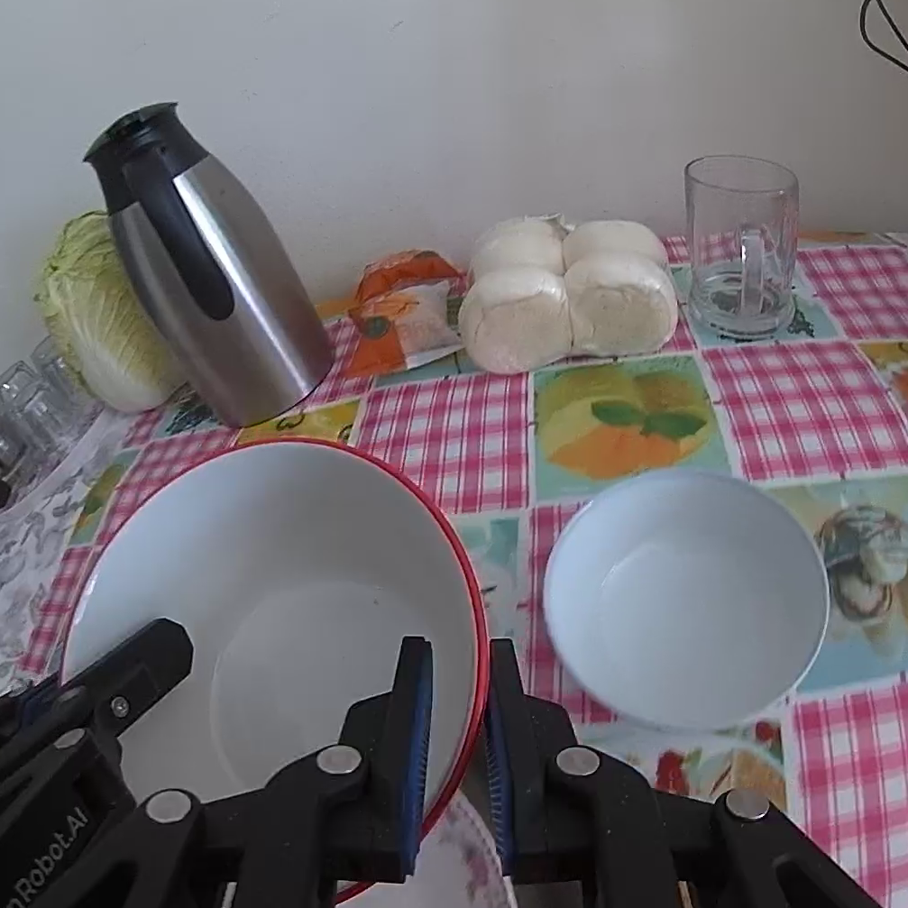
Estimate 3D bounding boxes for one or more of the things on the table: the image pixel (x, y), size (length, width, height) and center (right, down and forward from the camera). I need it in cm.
1. white bowl: [675, 599]; [11.4, 10.5, 5.0]; [10.0, 6.5, 21.6] cm

